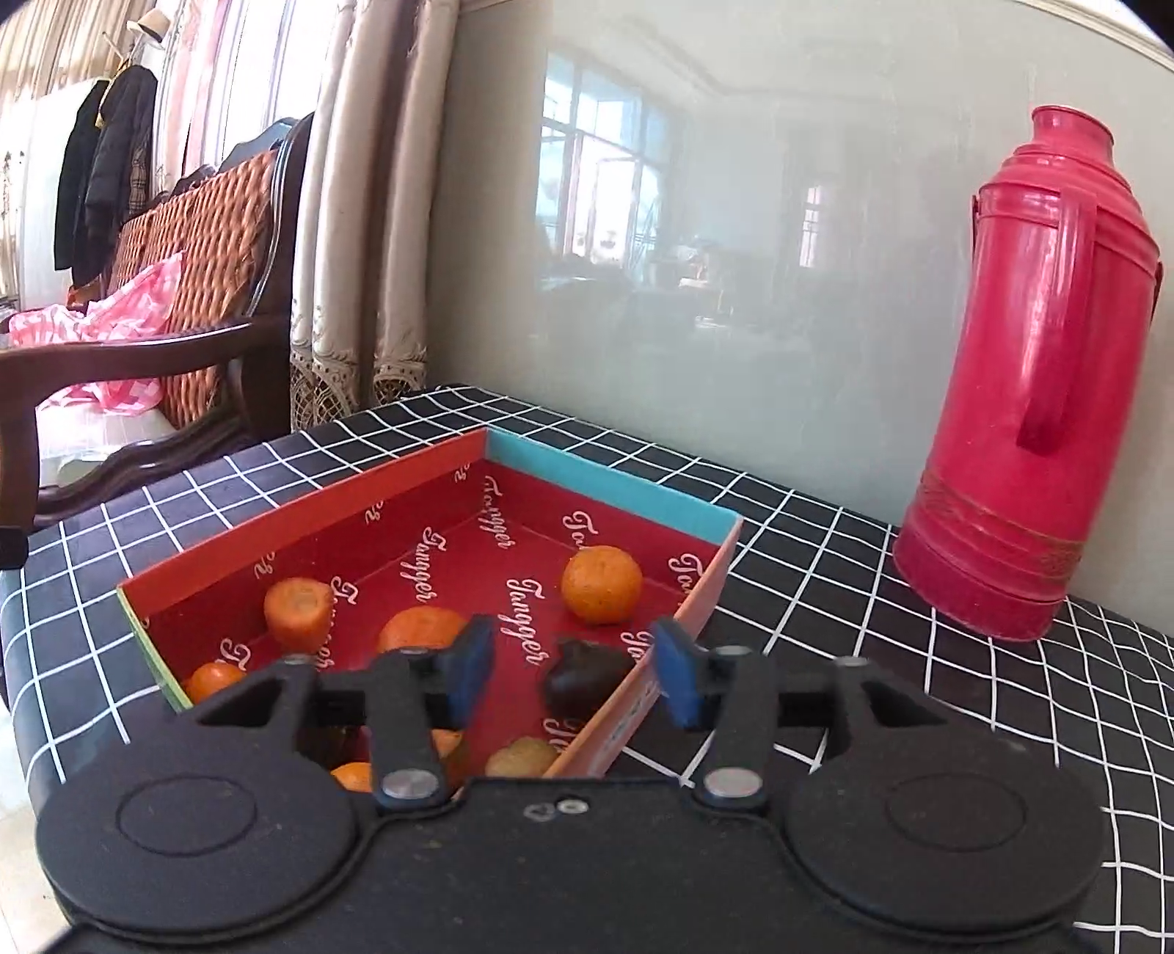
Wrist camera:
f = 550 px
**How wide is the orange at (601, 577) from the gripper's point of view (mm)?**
The physical width of the orange at (601, 577) comes out to 39 mm.

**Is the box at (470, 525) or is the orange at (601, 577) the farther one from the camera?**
In this photo, of the box at (470, 525) and the orange at (601, 577), the more distant one is the box.

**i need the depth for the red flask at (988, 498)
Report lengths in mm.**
From the viewpoint of this photo, the red flask at (988, 498) is 271 mm away.

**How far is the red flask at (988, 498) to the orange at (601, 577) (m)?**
Taking depth into account, the red flask at (988, 498) and the orange at (601, 577) are 0.252 m apart.

